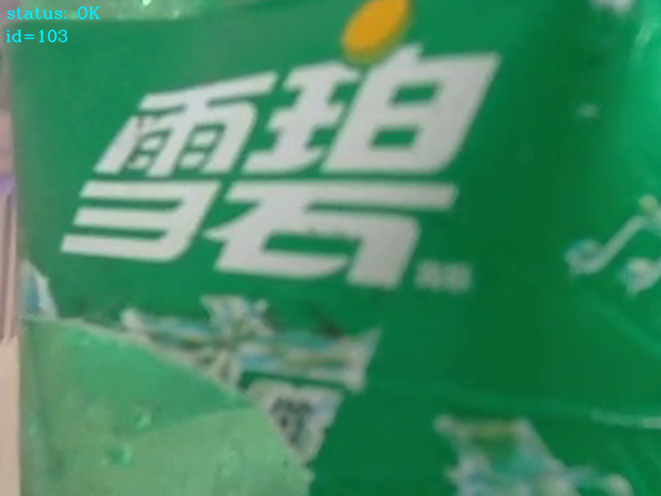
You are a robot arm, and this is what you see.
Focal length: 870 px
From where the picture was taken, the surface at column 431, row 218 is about 5.3 cm away.
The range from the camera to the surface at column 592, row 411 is 5.0 cm.
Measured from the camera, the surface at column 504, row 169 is 5.2 cm away.
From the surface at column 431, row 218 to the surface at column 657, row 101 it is 1.5 cm.
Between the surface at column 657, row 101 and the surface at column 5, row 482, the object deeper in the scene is the surface at column 5, row 482.
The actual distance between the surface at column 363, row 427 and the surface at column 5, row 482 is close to 40.2 cm.
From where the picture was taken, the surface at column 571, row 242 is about 5.0 cm away.
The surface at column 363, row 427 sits 5.3 cm from the camera.
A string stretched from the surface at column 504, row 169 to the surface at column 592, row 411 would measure 1.5 cm.
